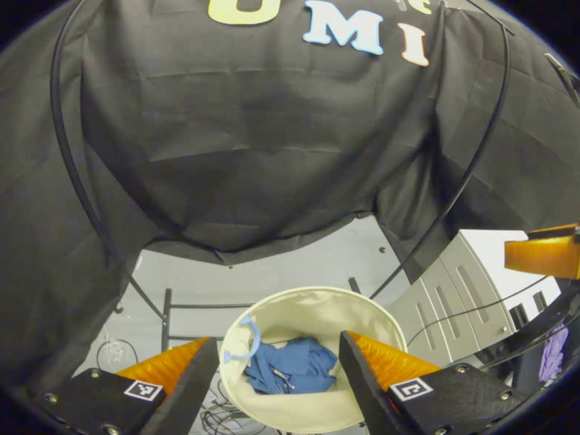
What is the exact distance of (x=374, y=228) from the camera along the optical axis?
4.805 feet

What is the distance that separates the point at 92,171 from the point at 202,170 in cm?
47.3

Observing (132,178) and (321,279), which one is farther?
(321,279)

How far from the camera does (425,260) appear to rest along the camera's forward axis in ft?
3.805

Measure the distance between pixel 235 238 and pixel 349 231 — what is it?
704 mm

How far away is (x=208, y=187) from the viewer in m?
0.934

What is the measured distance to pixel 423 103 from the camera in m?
0.921

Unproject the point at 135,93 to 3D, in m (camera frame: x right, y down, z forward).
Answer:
(-0.543, -0.515, 0.593)

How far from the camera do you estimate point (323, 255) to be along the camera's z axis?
48.94 inches

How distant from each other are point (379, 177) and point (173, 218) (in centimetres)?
106.8

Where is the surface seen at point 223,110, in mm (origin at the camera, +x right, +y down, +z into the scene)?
(-240, -450, 761)

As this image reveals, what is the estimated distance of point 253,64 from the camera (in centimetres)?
67.9

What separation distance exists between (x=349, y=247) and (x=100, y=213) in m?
1.274

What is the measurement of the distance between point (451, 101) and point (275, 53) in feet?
2.910

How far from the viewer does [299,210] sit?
3.849ft

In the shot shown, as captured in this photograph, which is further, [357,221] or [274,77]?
[357,221]

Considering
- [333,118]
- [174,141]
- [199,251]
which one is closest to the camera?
[174,141]

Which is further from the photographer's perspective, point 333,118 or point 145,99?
point 333,118

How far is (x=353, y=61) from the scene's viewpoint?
737 mm

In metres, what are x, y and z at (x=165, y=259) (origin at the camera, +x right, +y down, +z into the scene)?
(-0.606, 0.232, 1.013)

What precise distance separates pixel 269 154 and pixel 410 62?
86.6cm

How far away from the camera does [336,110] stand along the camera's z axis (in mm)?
877

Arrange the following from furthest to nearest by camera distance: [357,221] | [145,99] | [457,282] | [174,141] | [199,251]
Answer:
[357,221]
[199,251]
[174,141]
[145,99]
[457,282]
